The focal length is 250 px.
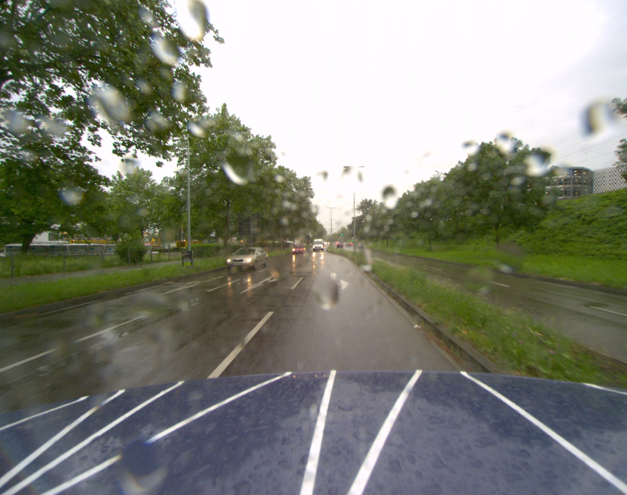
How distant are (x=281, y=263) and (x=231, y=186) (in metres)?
7.57

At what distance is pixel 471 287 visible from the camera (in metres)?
9.35

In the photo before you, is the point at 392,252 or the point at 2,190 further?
the point at 392,252

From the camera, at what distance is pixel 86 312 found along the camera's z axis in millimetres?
8213

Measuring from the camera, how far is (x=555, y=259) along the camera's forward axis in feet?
50.5

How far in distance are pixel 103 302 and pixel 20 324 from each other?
2228 millimetres

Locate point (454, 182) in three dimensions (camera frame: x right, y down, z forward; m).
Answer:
(12.40, -5.68, 21.24)

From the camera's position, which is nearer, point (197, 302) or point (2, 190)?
point (197, 302)

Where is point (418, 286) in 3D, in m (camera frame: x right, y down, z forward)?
(2.85, 1.05, 6.62)

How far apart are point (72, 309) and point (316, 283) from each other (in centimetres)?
750

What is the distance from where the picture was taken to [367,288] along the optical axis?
900cm

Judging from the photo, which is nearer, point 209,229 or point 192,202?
point 192,202

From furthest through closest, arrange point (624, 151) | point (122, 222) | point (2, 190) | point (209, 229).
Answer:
1. point (209, 229)
2. point (122, 222)
3. point (2, 190)
4. point (624, 151)

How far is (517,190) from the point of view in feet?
58.9

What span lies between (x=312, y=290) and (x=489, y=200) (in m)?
19.7

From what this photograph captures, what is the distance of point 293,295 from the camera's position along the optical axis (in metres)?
8.43

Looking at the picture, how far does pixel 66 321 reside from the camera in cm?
776

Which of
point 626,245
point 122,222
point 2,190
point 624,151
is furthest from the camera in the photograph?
point 122,222

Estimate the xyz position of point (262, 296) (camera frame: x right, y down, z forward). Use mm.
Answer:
(-1650, 1607, 8557)

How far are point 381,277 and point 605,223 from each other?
73.7 feet

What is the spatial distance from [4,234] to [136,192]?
23893 mm

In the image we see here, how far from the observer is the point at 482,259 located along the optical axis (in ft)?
65.6

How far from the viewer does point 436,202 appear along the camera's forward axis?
33720 millimetres
